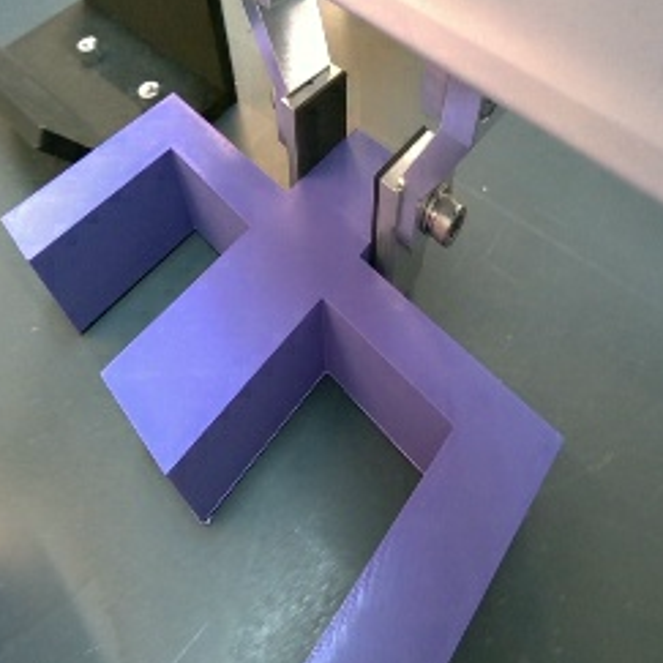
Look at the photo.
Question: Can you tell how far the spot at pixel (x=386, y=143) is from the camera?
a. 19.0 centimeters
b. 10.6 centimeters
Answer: a.

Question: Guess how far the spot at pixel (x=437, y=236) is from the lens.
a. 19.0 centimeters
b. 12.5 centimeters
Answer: b.

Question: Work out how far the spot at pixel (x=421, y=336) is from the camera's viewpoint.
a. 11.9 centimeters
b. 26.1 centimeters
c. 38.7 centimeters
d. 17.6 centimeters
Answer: a.

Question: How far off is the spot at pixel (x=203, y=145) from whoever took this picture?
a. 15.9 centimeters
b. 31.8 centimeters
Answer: a.

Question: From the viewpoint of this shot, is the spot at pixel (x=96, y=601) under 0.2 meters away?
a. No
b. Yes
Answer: b.

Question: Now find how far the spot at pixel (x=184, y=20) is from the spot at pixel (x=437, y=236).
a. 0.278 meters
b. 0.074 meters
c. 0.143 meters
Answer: c.

